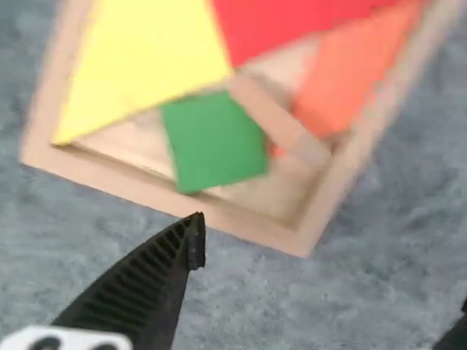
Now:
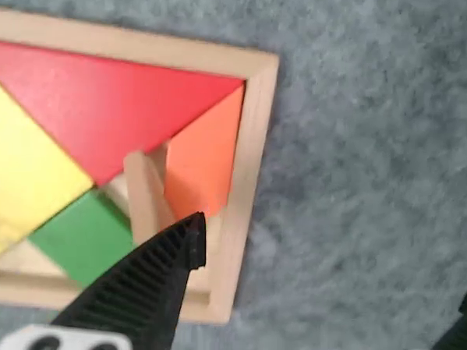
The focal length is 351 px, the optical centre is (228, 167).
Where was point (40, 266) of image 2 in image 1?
[130, 153]
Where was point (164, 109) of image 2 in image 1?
[330, 2]
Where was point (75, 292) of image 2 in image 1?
[159, 189]
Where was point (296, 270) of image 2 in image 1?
[383, 217]
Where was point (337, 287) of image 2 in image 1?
[415, 242]
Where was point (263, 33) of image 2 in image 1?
out of view
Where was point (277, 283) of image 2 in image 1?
[361, 226]
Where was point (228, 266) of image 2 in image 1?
[327, 193]
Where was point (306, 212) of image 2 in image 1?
[414, 157]
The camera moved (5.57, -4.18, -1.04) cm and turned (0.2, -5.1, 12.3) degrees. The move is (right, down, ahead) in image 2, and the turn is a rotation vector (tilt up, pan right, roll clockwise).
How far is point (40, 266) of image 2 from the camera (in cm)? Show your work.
Same point in image 1: (130, 153)
Lens distortion: small
Without the rotation = (130, 153) rotated by (-0.2, 5.1, -12.3) degrees = (162, 172)
Parallax in x = 162 - 40 = 122 px
Pixels from centre = 162 - 228 = -66 px
Depth = (focal length * move right - pixels from centre * move ahead) / parallax = (351 * 5.57 - (-66) * (-1.04)) / 122 = (1955.07 - 68.64) / 122 = 1886.43 / 122 = 15.5 cm
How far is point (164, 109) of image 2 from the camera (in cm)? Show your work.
Same point in image 1: (330, 2)
Lens distortion: small
Without the rotation = (330, 2) rotated by (-0.2, 5.1, -12.3) degrees = (326, -22)
Parallax in x = 326 - 164 = 162 px
Pixels from centre = 326 - 228 = 98 px
Depth = (focal length * move right - pixels from centre * move ahead) / parallax = (351 * 5.57 - 98 * (-1.04)) / 162 = (1955.07 - (-101.92)) / 162 = 2056.99 / 162 = 12.7 cm
